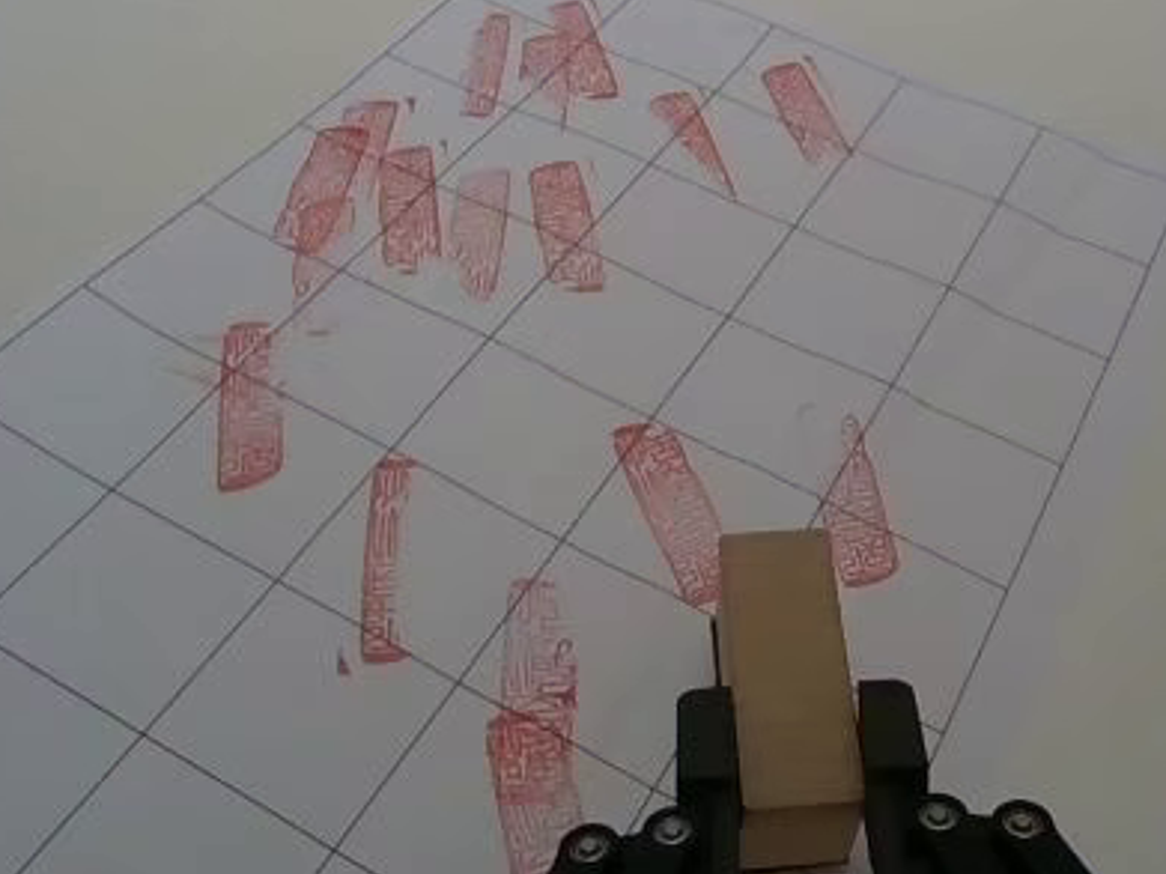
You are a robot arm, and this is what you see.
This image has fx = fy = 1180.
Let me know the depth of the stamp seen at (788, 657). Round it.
The stamp seen at (788, 657) sits about 16 centimetres away.
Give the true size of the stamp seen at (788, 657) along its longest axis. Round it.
Approximately 5 centimetres.
